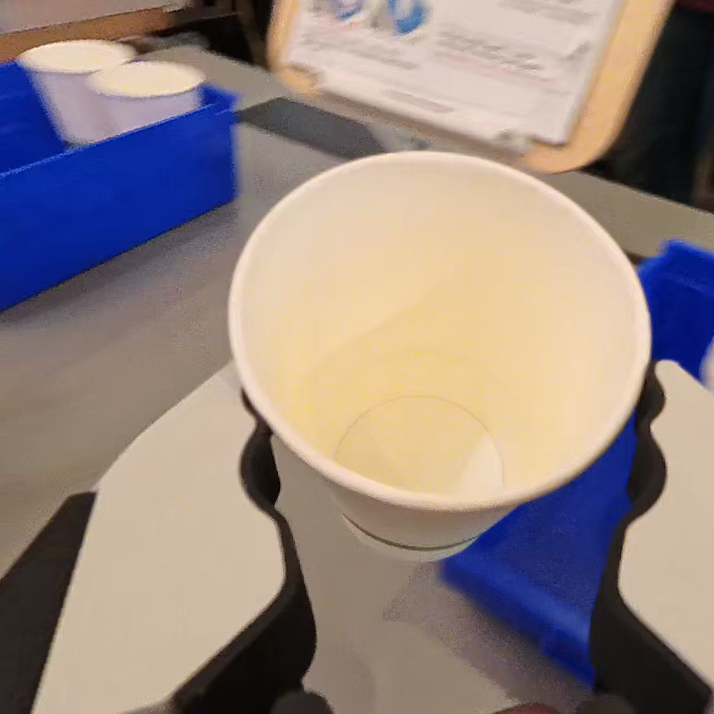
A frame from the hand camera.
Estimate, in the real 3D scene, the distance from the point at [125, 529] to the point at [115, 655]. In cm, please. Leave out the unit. 2.0
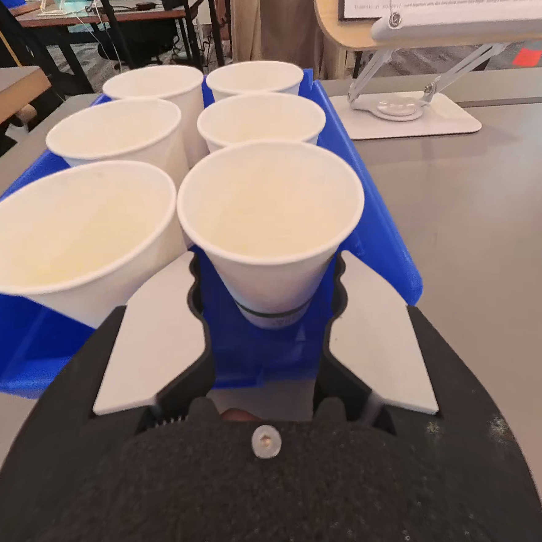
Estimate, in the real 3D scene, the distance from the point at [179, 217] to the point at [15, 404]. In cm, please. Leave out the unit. 18.8
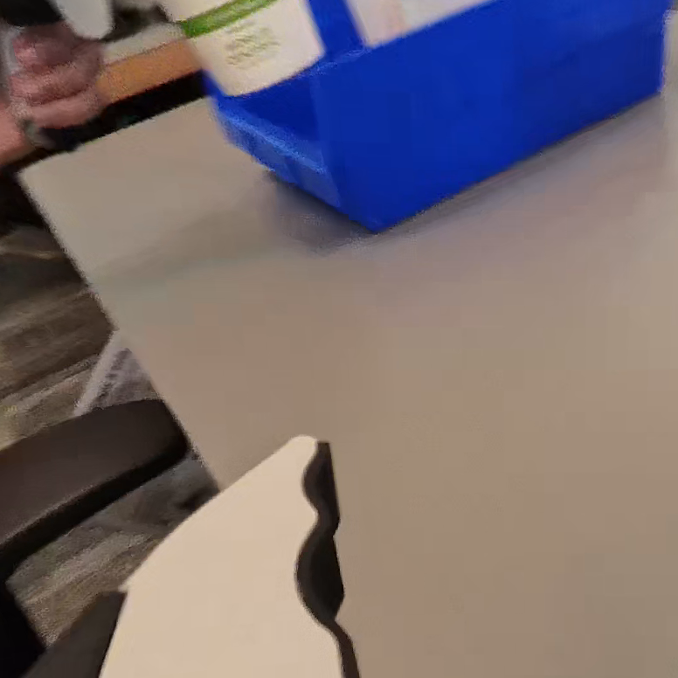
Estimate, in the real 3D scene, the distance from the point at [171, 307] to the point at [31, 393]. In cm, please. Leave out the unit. 174.6
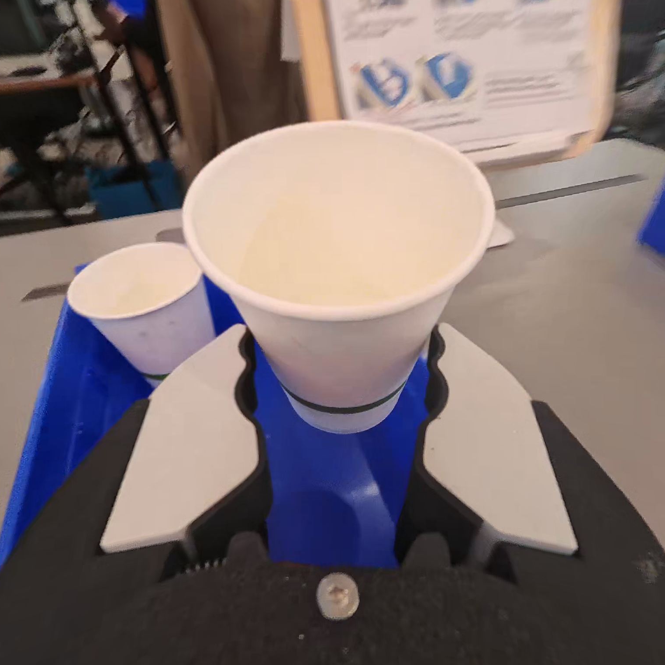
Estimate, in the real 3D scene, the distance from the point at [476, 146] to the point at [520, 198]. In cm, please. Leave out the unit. 27.5
